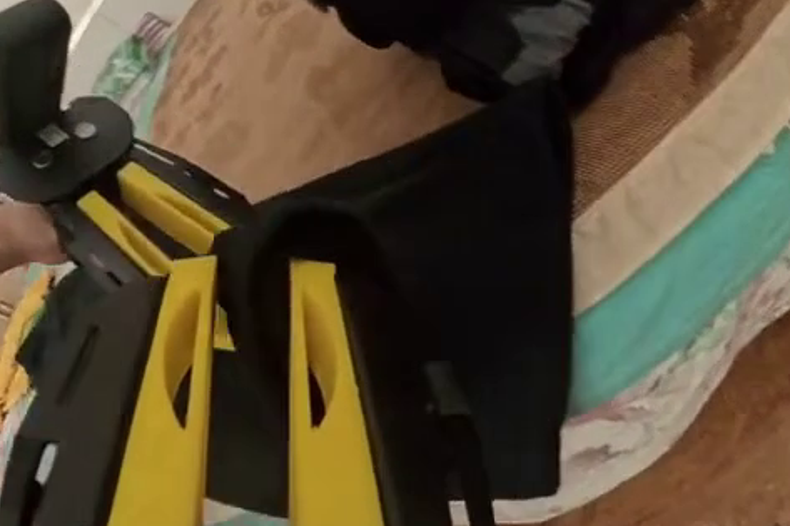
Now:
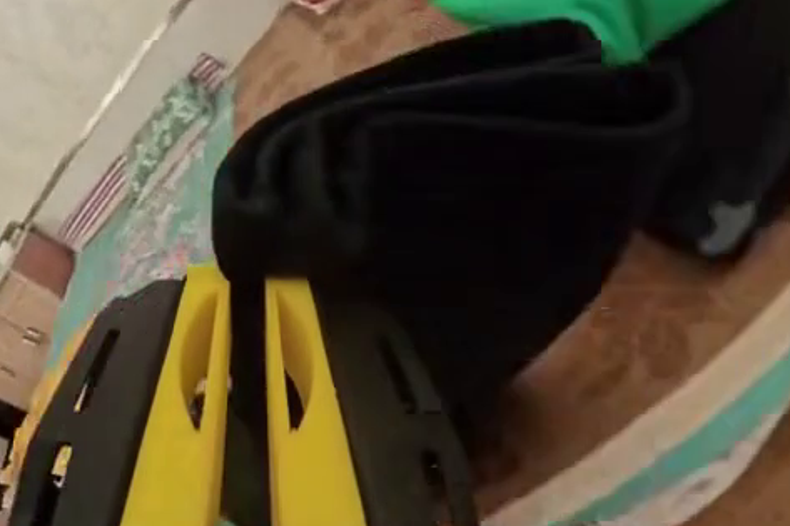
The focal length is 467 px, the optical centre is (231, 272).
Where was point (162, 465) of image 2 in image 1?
moved
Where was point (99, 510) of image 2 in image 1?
on the gripper
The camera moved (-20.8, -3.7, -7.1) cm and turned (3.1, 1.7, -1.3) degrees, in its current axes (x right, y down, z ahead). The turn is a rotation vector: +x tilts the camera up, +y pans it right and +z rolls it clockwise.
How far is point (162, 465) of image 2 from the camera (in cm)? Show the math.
In image 1: it moved, so can't triangulate
Depth ~ 7.2 cm
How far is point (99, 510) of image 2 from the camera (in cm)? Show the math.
In image 1: it moves with the camera, so can't triangulate
Depth ~ 6.3 cm
